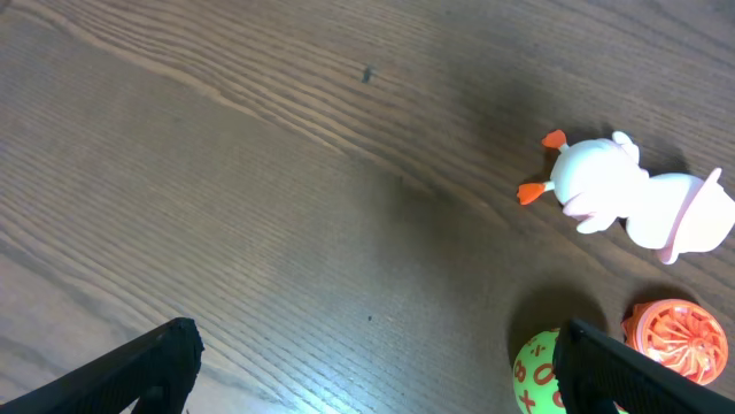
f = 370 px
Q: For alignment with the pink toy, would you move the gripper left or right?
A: right
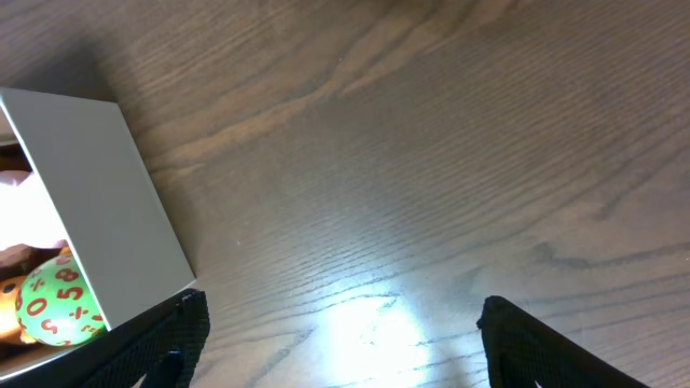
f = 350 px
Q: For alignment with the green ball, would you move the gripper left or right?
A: left
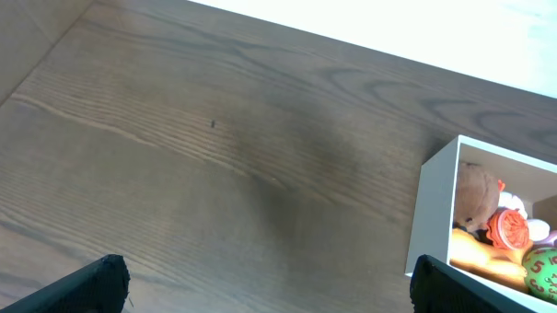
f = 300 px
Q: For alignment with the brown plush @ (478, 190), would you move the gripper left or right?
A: right
